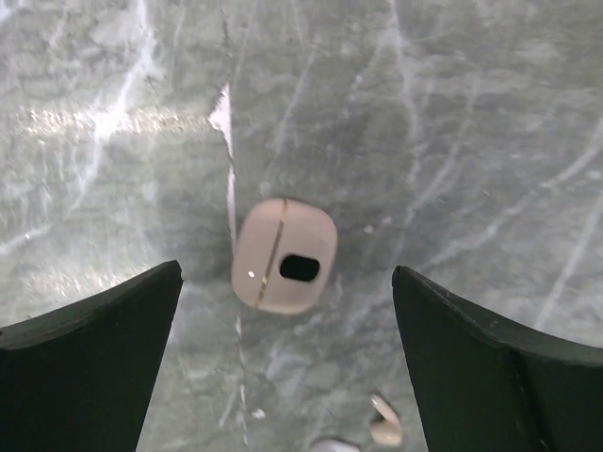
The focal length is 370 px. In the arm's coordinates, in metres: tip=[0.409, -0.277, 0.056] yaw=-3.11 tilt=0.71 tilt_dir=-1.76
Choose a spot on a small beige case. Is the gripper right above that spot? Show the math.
Small beige case: pixel (285, 249)
Spot straight below the gripper: (281, 262)
Gap right in the image ~ 0.002 m
Gap up in the image ~ 0.006 m
Image right, in the arm's axes = (cos(yaw), sin(yaw)) = (cos(-3.11), sin(-3.11)) = (-1.000, -0.032)
Image up, in the arm's axes = (-sin(yaw), cos(yaw)) = (0.032, -1.000)
Move = gap right * image right + gap up * image up = 0.002 * (-1.000, -0.032) + 0.006 * (0.032, -1.000) = (-0.002, -0.006) m
Goal = tip + move = (0.409, -0.277) + (-0.002, -0.006) = (0.407, -0.283) m
Length of the move = sqrt((-0.002)**2 + (-0.006)**2) = 0.006 m
Lined up (within 0.02 m)? 0.006 < 0.02, so yes
